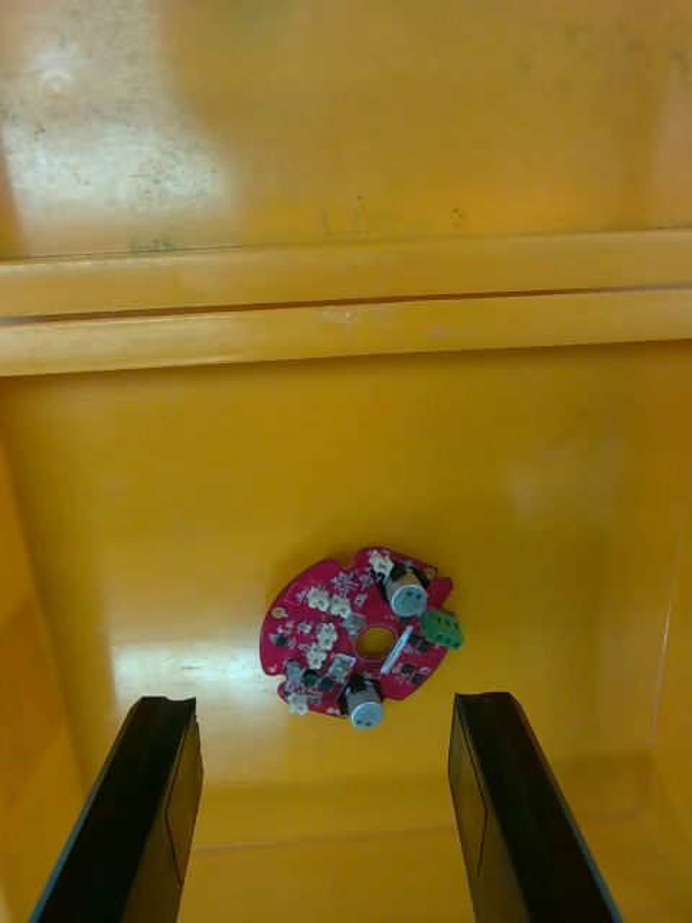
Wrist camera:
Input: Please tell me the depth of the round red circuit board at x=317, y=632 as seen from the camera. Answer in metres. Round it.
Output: approximately 0.25 metres
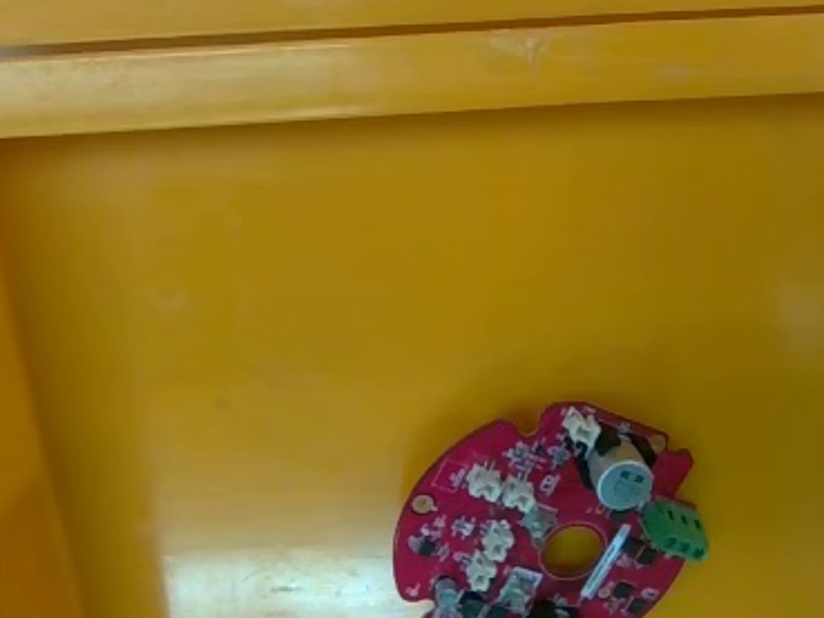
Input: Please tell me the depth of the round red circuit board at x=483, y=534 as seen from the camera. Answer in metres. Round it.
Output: approximately 0.25 metres
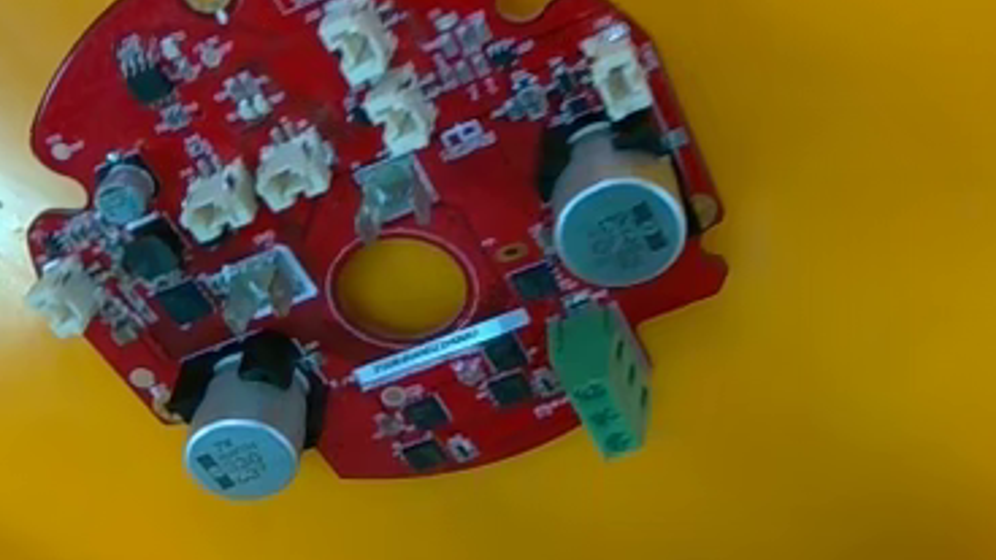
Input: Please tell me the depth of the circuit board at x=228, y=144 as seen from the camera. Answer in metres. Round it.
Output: approximately 0.14 metres
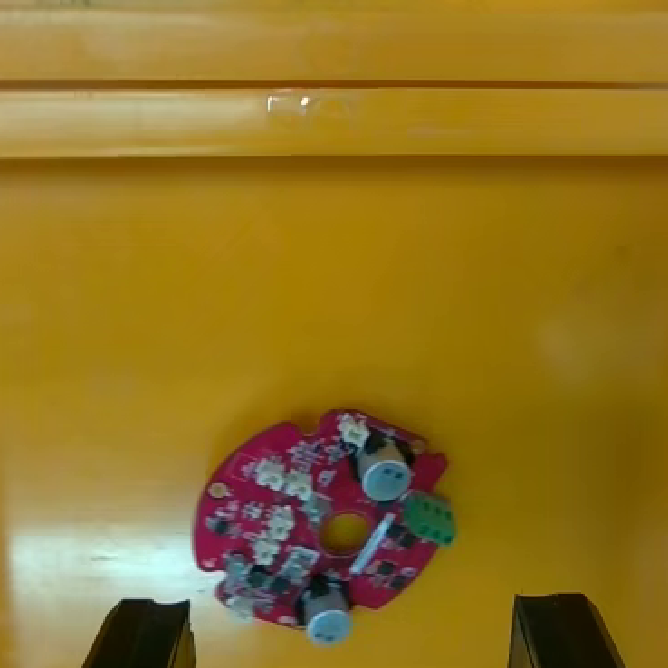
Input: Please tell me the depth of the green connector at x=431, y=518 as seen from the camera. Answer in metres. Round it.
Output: approximately 0.25 metres
